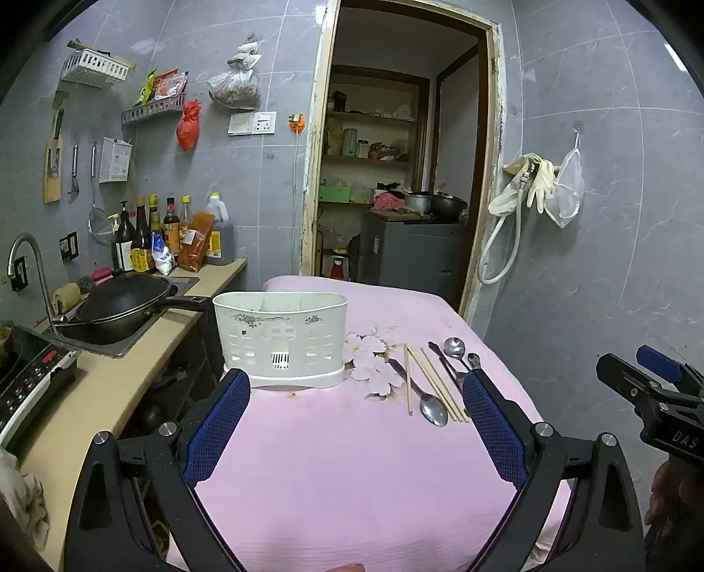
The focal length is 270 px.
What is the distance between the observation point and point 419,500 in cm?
21.8

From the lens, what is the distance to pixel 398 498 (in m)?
0.221

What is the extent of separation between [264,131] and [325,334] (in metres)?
0.789

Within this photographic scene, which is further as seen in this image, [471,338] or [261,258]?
[261,258]

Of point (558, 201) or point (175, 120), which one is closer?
point (558, 201)

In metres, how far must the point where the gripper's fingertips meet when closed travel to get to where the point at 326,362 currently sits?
0.253

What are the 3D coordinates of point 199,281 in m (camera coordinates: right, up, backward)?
(-0.456, 0.046, -0.708)

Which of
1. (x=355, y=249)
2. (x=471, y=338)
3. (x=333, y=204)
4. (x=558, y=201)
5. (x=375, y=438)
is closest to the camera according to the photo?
(x=375, y=438)

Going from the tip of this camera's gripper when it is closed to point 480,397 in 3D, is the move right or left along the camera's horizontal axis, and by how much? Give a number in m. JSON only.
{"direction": "right", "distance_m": 0.049}

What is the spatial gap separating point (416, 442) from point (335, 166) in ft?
7.104

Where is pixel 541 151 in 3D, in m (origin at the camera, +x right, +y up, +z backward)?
(0.714, 0.553, -0.731)

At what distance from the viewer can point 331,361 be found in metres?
0.377

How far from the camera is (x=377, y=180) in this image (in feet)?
6.950

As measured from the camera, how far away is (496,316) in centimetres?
109.5

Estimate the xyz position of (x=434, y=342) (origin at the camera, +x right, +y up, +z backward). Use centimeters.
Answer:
(16.2, -9.1, -52.3)

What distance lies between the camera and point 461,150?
1.406 metres

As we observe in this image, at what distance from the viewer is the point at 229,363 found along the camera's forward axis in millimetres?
356

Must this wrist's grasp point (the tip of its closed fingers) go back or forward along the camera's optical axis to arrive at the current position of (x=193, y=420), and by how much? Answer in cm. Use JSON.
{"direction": "back", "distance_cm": 6.0}

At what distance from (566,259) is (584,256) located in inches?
3.22

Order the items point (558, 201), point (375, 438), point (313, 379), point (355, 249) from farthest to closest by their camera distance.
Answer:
point (355, 249) → point (558, 201) → point (313, 379) → point (375, 438)

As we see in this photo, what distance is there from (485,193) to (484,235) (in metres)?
0.176

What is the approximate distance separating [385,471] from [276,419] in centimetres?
15.2

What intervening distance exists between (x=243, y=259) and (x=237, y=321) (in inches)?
26.43

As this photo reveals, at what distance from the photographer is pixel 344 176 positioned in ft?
6.843

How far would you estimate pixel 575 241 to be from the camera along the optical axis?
62.9cm

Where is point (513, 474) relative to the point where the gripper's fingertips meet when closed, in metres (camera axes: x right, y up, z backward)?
(0.049, -0.019, 0.072)

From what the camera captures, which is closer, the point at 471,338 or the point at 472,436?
the point at 472,436
